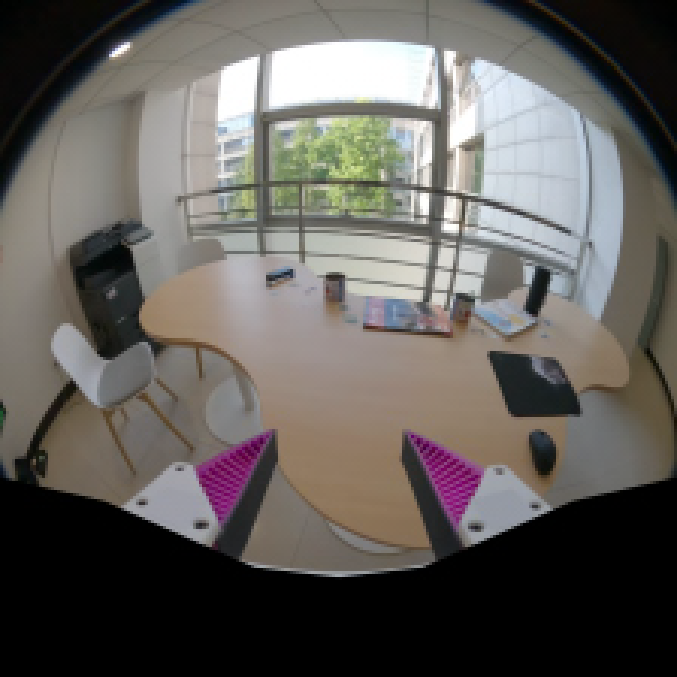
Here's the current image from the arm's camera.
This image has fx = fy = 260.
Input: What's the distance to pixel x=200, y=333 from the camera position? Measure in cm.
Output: 75
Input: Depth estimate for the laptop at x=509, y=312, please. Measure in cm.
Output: 87
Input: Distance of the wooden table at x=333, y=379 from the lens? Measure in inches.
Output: 24
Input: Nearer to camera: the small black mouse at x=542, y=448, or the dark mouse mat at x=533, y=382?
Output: small black mouse
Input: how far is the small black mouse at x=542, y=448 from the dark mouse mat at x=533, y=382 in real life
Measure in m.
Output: 0.26
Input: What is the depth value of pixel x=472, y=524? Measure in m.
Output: 0.06
